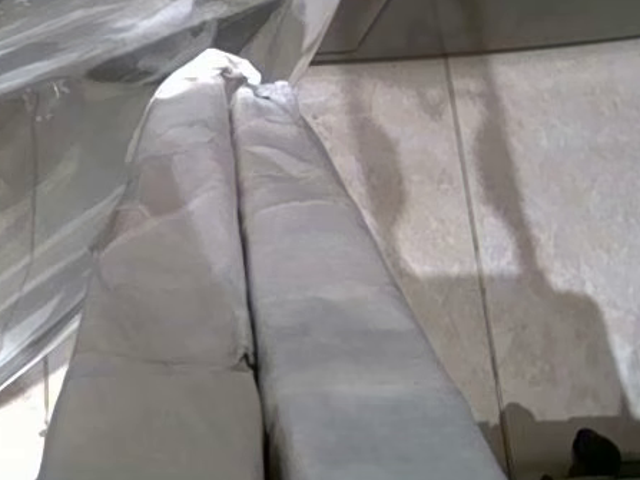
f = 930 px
Operator: Report the depth value at the surface at (533, 191).
(A) 0.78 m
(B) 0.22 m
(C) 0.12 m
(D) 0.42 m
Robot: A
Operator: Estimate how far from the lens the surface at (540, 73) is.
(A) 1.18 m
(B) 0.55 m
(C) 0.80 m
Robot: C
Operator: distance the surface at (540, 73) and the surface at (454, 241)
(A) 0.08 m
(B) 0.17 m
Robot: B
Operator: Tell me the distance from the camera to the surface at (344, 102).
(A) 1.25 m
(B) 0.76 m
Robot: B
Operator: distance camera the surface at (454, 241)
(A) 1.16 m
(B) 0.32 m
(C) 0.49 m
(D) 0.76 m
Robot: D
Operator: The surface at (458, 215): less than 0.4 m from camera?
(A) No
(B) Yes
Robot: A
Operator: distance from the surface at (586, 155) to the surface at (344, 102)?
(A) 0.41 m
(B) 0.20 m
Robot: B
Operator: please estimate depth for the surface at (586, 155)
(A) 1.58 m
(B) 3.13 m
(C) 0.80 m
(D) 6.21 m
Robot: C
